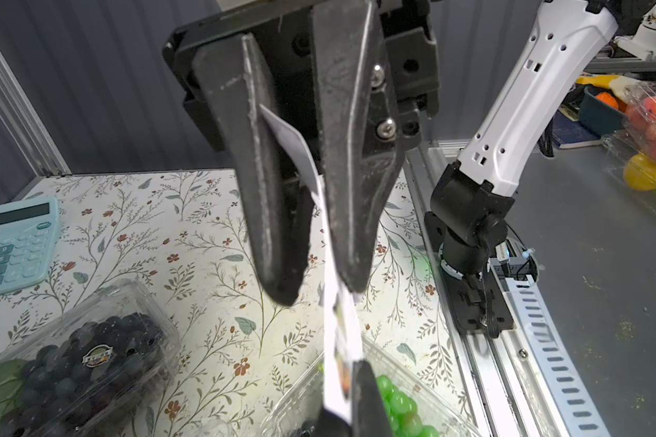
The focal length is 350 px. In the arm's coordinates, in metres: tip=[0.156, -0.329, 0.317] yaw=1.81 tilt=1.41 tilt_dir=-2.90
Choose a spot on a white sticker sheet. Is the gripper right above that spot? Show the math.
White sticker sheet: at (345, 356)
Spot straight below the gripper: below the picture
Offset right in the picture ≈ 0.000 m
Offset up in the picture ≈ -0.005 m, ignoring height (the point only appears above the landing spot because of the viewpoint)
Picture right, in the arm's axes = (cos(yaw), sin(yaw)) = (cos(1.81), sin(1.81)) = (-0.237, 0.972)
Picture up, in the arm's axes = (-sin(yaw), cos(yaw)) = (-0.972, -0.237)
Move = offset right × picture right + offset up × picture up = 0.000 × (-0.237, 0.972) + (-0.005) × (-0.972, -0.237) = (0.005, 0.001) m
New position = tip + move = (0.156, -0.329) + (0.005, 0.001) = (0.161, -0.328) m
Length of the move = √(0.005² + 0.001²) = 0.005 m
Lined up (within 0.02 m)? 0.005 < 0.02, so yes
